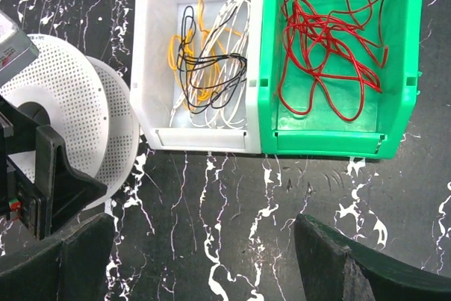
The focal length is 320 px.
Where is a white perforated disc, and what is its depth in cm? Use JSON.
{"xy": [113, 173], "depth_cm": 39.6}
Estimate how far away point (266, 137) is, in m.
0.302
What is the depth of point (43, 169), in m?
0.237
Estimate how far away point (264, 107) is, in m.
0.276
